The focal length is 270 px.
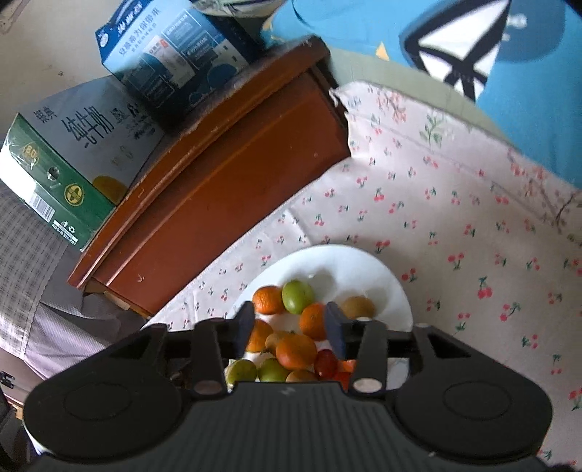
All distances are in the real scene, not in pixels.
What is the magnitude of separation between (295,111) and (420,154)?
6.27 inches

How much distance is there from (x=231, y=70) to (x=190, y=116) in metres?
0.119

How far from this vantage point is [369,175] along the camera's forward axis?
31.2 cm

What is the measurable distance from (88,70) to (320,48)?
61.8 centimetres

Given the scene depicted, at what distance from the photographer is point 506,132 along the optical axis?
107 mm

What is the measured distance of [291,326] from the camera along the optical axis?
0.819 feet

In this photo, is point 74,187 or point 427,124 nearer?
point 427,124

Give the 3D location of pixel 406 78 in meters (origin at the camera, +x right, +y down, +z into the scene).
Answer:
(0.093, -0.130, 0.166)

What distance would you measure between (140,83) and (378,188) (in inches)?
19.52

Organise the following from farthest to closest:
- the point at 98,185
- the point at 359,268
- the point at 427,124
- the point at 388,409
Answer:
the point at 98,185, the point at 359,268, the point at 427,124, the point at 388,409

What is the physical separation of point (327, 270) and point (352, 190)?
0.114 metres

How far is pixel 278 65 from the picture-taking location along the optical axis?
0.250m

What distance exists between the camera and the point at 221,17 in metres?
0.344

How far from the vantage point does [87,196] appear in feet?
0.878

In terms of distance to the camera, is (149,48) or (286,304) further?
(149,48)

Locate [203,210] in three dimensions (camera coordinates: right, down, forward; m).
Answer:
(-0.111, -0.045, 0.345)

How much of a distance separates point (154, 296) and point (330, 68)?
1.404 ft

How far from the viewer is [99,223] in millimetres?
294

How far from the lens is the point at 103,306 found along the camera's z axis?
51.9 centimetres

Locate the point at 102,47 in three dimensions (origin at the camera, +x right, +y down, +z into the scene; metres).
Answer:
(-0.387, -0.412, 0.346)

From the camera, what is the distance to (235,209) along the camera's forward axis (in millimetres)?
359

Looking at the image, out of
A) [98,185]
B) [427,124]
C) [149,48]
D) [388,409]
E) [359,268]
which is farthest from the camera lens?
[149,48]

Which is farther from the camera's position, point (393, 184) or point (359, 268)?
point (393, 184)
